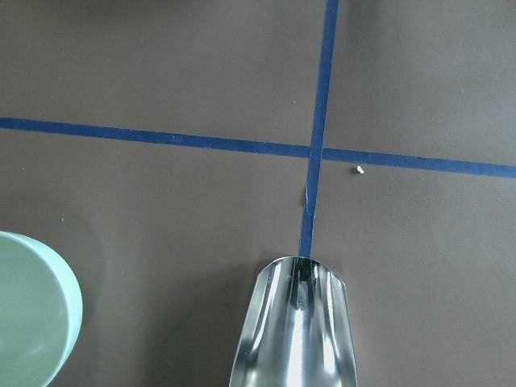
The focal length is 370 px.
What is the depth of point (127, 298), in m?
0.327
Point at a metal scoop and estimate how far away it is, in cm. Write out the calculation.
Location: (305, 318)
Endpoints: (244, 322), (348, 322)
Size in pixels = 348 - 244 = 104 px
Physical size: about 8.4 cm
Distance from the camera = focal length * physical size / size in pixels = 370 * 8.4 / 104 = 29.9 cm
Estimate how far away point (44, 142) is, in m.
0.331
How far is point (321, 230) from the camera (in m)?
0.317
